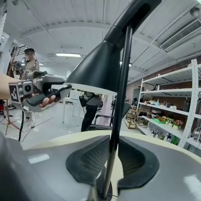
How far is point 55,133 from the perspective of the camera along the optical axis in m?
1.614

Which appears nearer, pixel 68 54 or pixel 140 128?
pixel 140 128

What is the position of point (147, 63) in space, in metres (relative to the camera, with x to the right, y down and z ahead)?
(2.112, -1.783, 2.599)

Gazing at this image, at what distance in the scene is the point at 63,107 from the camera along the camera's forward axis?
2090 mm

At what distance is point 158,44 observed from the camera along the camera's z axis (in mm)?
1250

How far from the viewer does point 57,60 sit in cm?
413.3

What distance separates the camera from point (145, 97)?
9.561 feet

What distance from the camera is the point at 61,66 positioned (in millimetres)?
4651

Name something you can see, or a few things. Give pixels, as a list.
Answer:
- stem (120, 87)

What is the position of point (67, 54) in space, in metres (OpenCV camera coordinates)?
(-1.495, -1.945, 2.679)

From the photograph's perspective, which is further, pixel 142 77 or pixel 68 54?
pixel 142 77

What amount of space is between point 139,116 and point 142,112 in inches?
11.50

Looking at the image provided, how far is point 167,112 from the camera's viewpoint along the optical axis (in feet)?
4.971

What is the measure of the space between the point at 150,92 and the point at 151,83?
76.2 cm

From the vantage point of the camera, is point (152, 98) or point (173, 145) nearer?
point (173, 145)

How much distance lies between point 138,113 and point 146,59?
2331 mm

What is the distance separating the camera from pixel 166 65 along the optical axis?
1.677 meters

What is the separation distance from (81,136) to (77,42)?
324.7 cm
